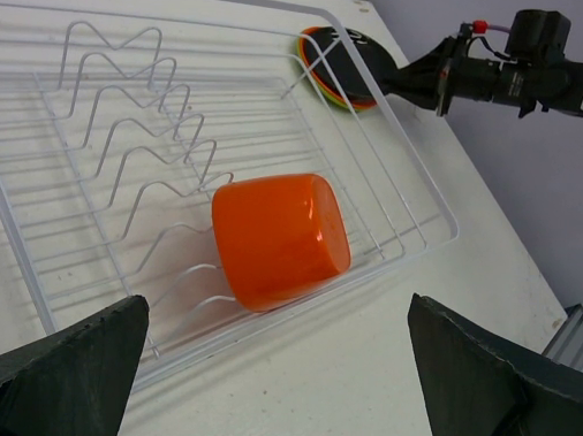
To bring the rack seen at <153, 137> to the orange cup seen at <279, 224>, is the motion to the right or to the left in the image?
1) right 2) left
-> 1
In the image, is the rack seen at <153, 137> down or up with respect to the orange cup seen at <279, 224>?
1) up 2) down
-> 1
